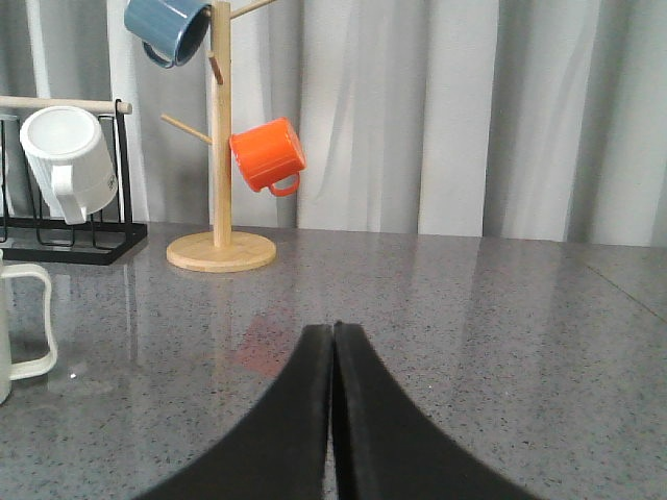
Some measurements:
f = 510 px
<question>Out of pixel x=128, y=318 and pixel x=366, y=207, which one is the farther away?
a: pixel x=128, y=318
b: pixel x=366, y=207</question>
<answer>b: pixel x=366, y=207</answer>
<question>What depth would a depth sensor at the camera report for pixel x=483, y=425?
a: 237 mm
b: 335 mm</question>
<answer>b: 335 mm</answer>
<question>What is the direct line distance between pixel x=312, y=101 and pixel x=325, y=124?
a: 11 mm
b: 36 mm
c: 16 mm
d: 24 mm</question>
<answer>b: 36 mm</answer>
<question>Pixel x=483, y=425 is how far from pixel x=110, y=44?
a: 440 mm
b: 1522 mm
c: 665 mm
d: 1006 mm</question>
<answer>c: 665 mm</answer>
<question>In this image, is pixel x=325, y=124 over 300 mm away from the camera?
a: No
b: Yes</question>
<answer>b: Yes</answer>
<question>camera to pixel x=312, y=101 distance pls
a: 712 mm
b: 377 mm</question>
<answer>a: 712 mm</answer>
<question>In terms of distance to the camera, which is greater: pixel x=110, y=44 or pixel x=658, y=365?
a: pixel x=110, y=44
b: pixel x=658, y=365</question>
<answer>a: pixel x=110, y=44</answer>
